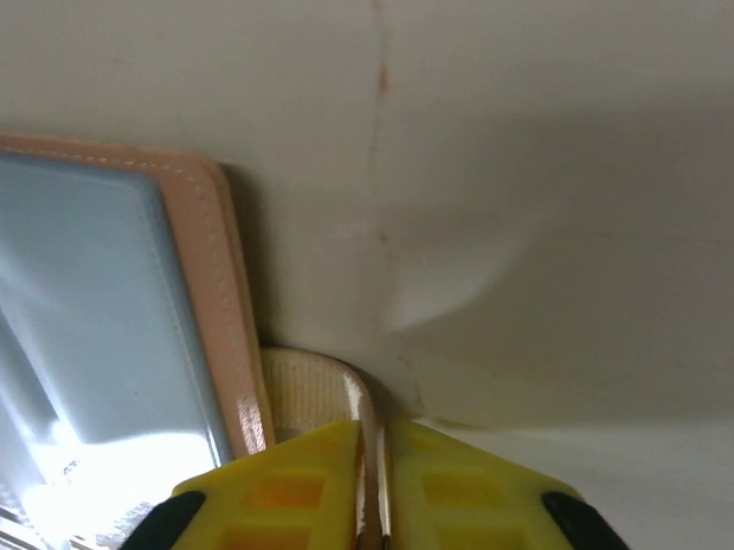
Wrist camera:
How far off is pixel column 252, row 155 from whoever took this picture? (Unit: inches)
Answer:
2.9
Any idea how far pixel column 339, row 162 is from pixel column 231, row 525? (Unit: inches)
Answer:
2.0
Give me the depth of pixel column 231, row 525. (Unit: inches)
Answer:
2.3
